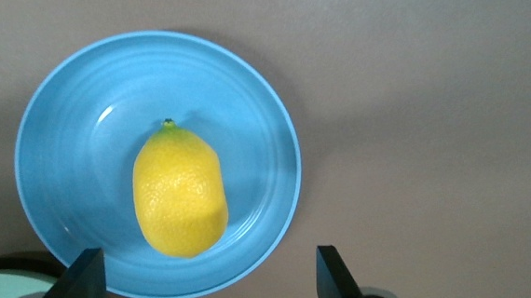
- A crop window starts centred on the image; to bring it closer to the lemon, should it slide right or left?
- left
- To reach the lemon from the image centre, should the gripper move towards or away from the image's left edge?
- towards
